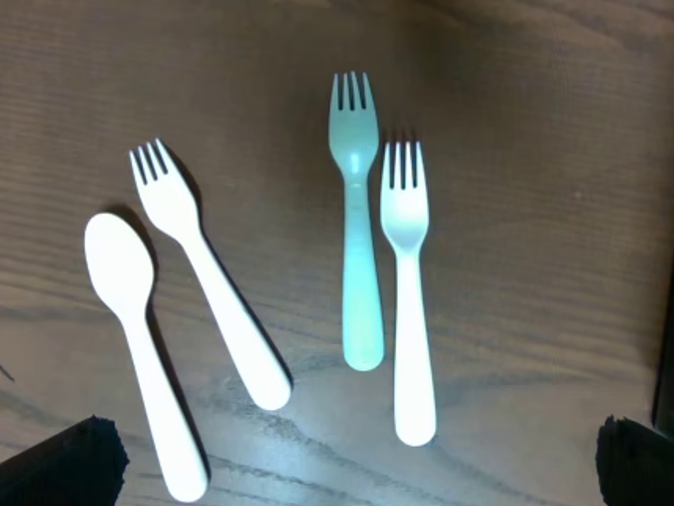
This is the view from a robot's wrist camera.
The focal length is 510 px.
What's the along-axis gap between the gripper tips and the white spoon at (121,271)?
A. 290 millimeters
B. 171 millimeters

B.

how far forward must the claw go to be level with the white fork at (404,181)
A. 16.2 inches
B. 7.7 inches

B.

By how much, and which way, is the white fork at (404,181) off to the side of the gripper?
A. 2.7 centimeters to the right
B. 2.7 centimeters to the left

A.

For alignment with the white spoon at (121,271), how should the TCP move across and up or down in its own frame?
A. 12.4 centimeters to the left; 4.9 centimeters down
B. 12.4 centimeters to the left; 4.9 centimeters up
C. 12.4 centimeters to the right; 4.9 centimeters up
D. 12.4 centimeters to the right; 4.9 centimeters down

A.

